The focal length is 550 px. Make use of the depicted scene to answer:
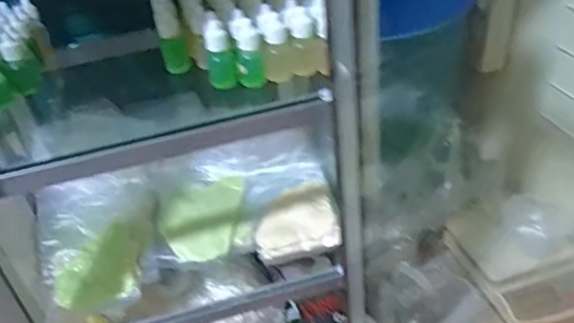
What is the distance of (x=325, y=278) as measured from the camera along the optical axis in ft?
1.857

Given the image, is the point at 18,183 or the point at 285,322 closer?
the point at 18,183

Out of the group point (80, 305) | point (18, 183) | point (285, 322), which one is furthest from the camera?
point (285, 322)

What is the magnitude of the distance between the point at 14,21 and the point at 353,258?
0.397 meters

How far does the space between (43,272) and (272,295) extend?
0.819 feet

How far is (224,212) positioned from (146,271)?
108 millimetres

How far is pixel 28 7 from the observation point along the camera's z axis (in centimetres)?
57.0

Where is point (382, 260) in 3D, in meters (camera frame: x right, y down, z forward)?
(0.135, 0.141, 0.777)

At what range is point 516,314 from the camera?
0.776 m

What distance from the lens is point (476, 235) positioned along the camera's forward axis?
2.926 feet

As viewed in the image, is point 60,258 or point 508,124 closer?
point 60,258

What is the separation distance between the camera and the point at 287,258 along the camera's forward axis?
23.54 inches

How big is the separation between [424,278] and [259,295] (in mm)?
293

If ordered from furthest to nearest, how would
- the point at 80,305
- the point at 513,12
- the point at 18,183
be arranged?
1. the point at 513,12
2. the point at 80,305
3. the point at 18,183

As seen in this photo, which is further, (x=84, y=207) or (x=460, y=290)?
(x=460, y=290)

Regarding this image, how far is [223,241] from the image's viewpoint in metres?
0.609

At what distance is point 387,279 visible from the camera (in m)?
0.755

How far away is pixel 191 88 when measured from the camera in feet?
2.202

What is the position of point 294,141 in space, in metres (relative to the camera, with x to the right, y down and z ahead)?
(0.009, -0.024, 0.673)

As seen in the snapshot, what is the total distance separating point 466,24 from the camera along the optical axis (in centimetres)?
84.6

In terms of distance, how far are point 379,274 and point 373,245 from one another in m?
0.041

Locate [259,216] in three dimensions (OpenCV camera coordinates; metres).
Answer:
(-0.032, 0.064, 0.626)

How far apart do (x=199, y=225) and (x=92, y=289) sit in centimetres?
13.2
